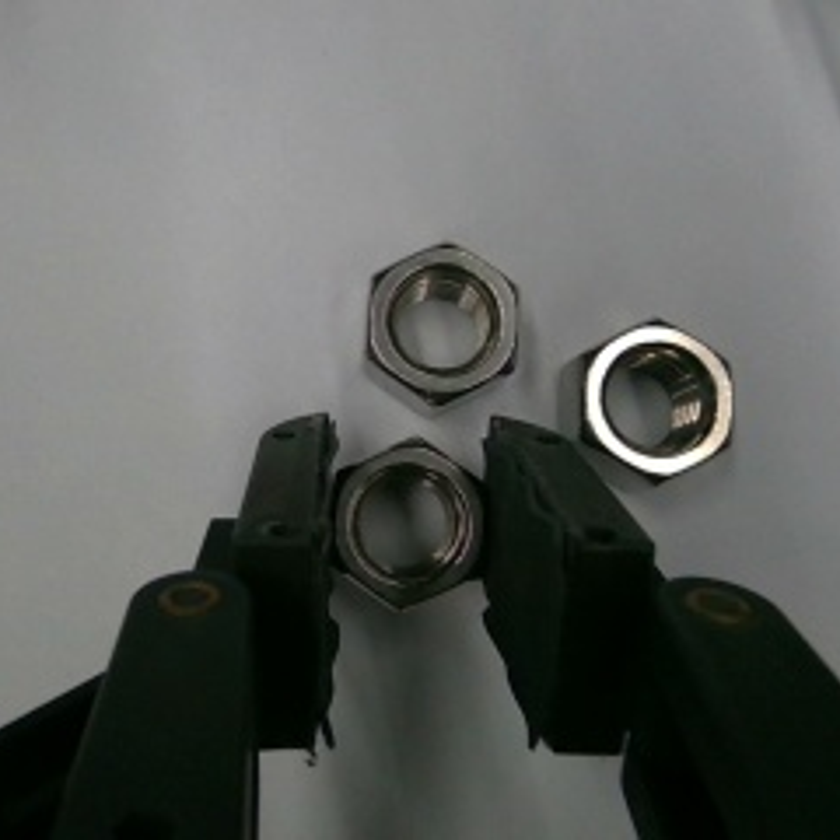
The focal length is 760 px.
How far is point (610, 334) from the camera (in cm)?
11.6
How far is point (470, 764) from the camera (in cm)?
10.7
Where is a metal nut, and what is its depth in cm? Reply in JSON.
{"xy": [449, 274], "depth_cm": 10.9}
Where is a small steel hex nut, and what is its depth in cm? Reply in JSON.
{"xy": [411, 470], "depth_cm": 9.4}
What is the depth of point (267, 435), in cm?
9.1
